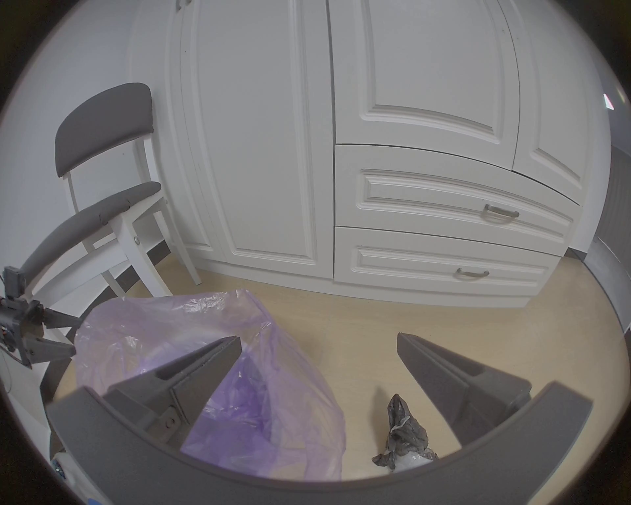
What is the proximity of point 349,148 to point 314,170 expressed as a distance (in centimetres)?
8.8

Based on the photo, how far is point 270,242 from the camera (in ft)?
1.615

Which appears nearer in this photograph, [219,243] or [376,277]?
[376,277]

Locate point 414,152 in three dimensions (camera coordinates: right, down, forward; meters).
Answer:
(0.190, -0.192, 0.269)

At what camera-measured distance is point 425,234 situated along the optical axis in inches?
14.09

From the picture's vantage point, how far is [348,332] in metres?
0.450

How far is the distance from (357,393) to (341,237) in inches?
14.68

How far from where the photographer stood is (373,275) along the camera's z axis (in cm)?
46.1

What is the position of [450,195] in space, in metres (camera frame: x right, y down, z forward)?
(0.285, -0.120, 0.291)

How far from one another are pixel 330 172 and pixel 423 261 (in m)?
0.319

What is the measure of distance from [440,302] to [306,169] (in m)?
0.565

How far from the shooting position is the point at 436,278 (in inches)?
16.38

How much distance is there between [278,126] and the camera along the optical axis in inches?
11.91

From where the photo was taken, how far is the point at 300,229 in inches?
17.34

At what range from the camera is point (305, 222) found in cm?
42.6

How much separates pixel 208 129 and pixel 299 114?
24.8 cm

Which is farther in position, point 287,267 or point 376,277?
point 287,267

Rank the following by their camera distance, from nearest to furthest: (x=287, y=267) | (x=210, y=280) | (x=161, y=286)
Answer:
(x=161, y=286), (x=287, y=267), (x=210, y=280)

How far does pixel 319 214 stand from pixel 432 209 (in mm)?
257

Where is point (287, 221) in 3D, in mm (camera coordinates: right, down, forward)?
(-72, -81, 436)

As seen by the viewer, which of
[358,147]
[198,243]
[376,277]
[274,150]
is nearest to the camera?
[358,147]

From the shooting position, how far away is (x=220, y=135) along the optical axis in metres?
0.336

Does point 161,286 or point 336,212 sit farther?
point 336,212
